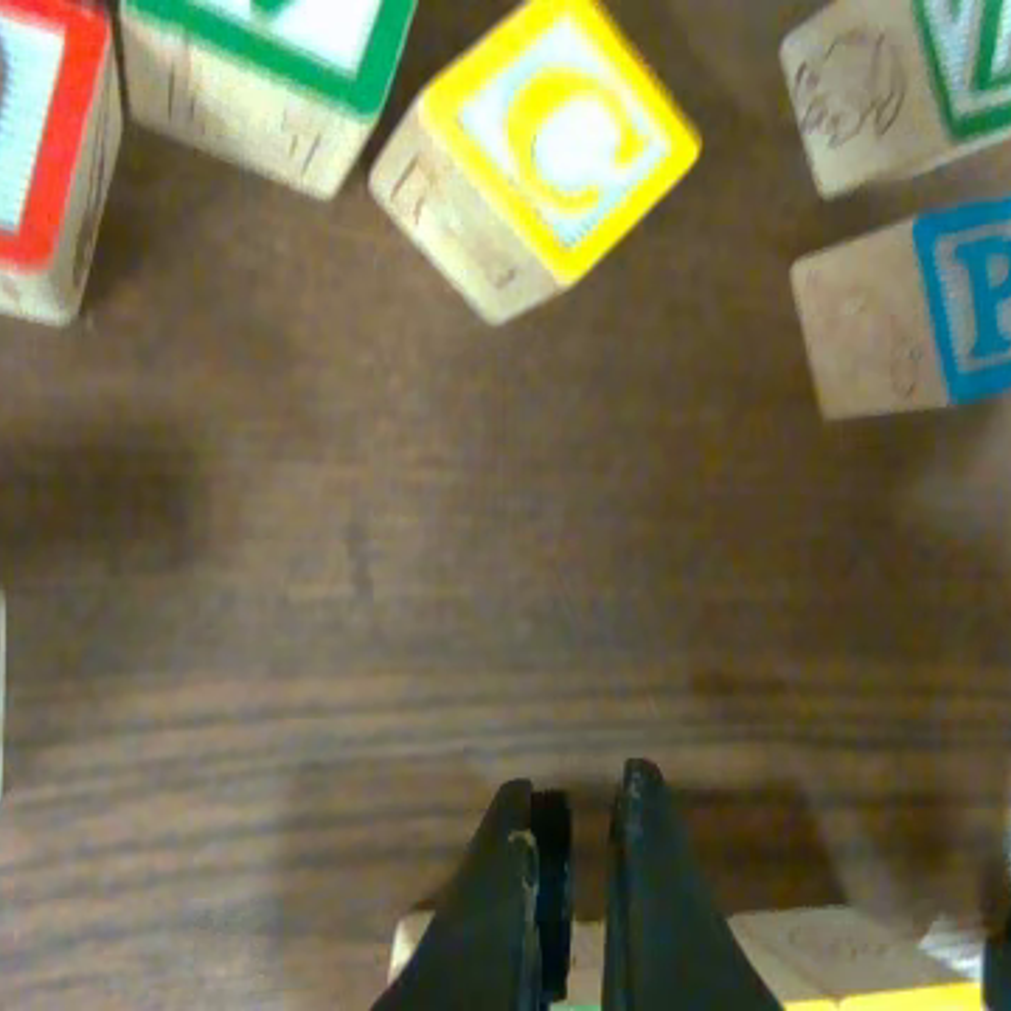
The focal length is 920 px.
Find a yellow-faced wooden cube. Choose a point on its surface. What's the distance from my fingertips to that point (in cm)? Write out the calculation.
Where the fingertips would meet: at (545, 830), depth ~ 9.5 cm
Yellow-faced wooden cube: at (543, 144), depth ~ 12.0 cm
Forward = object depth - fingertip depth = 12.0 - 9.5 = 2.5 cm
Right of the fingertips ~ 0.0 cm
Down from the fingertips ~ -8.2 cm
Straight-line distance = sqrt(forward**2 + right**2 + down**2) = sqrt(2.5**2 + 0.0**2 + (-8.2)**2) = 8.6 cm
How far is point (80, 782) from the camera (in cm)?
12.6
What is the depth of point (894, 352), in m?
0.155
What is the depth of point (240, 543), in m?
0.134
